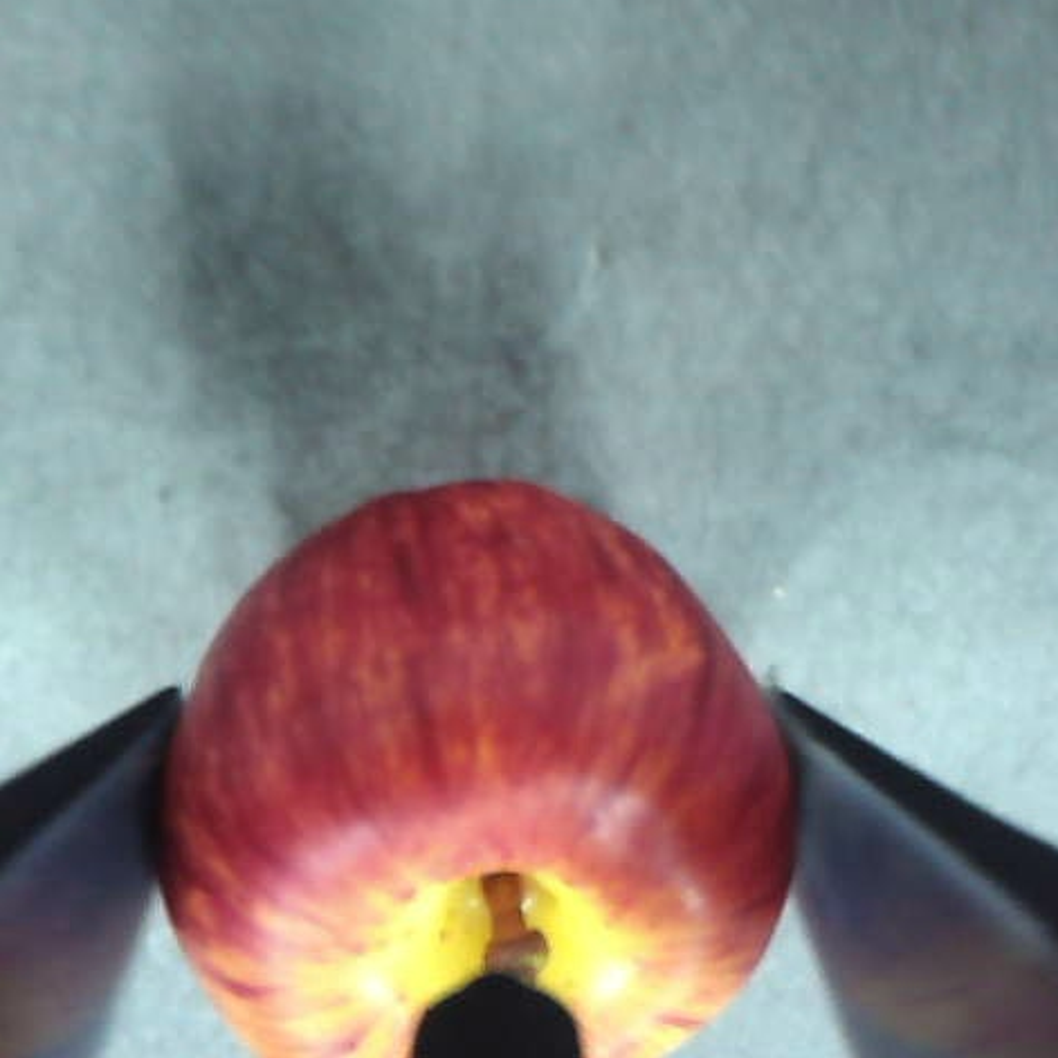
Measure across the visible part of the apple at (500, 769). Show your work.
Real size ≈ 6.5 cm
Endpoints: (167, 767), (789, 772)
Size in the image = √((789 - 167)² + (772 - 767)²) = 622 px
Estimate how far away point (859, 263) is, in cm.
14.1
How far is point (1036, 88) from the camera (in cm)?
13.4
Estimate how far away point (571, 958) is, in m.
0.101
